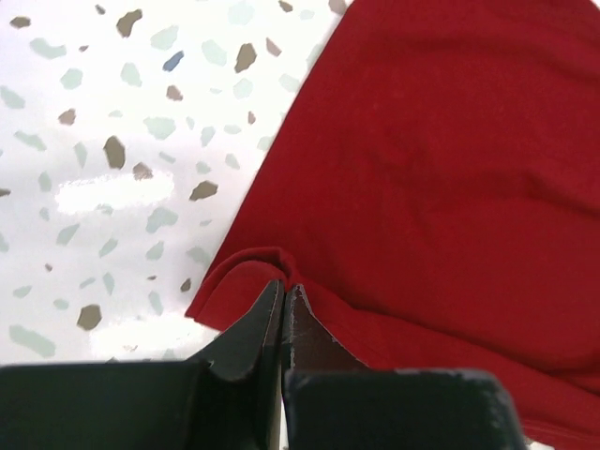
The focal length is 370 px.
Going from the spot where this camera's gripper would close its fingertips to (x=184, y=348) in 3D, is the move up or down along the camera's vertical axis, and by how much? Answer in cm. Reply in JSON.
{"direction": "down", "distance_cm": 6.2}

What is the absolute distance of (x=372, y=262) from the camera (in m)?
0.276

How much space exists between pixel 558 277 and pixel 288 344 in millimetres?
313

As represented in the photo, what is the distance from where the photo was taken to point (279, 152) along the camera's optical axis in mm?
253

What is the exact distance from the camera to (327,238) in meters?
0.267

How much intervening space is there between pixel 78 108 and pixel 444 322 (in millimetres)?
305

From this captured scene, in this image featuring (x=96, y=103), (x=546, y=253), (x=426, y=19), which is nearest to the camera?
(x=96, y=103)

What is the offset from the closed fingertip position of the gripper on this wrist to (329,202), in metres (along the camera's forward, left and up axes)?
(0.116, -0.025, 0.043)

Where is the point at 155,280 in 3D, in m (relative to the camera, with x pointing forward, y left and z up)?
(0.251, 0.104, -0.036)

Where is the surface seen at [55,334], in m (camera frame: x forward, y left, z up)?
(0.244, 0.169, -0.072)

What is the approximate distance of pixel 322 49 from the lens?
0.250 meters

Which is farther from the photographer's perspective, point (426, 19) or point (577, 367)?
point (577, 367)

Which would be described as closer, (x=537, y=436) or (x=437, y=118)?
(x=437, y=118)

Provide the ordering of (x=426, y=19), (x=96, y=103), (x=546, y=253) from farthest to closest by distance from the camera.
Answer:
(x=546, y=253)
(x=426, y=19)
(x=96, y=103)

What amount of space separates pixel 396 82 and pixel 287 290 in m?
0.195

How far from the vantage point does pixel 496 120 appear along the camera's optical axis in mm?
277

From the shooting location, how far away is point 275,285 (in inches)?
5.34

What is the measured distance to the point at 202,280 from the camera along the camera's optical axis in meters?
0.257

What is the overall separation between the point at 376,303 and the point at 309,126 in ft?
0.464

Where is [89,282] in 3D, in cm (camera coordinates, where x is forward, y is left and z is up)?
(24.3, 14.5, -3.7)

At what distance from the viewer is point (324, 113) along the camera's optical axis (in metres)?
0.254

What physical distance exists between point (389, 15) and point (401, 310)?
21.6 cm

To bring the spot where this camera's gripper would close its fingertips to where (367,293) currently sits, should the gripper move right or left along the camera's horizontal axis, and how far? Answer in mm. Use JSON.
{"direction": "right", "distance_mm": 55}

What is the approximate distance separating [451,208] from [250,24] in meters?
0.195

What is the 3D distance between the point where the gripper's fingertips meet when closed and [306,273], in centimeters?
12.1

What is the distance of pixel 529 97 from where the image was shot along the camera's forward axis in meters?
0.279

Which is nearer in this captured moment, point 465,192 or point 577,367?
point 465,192
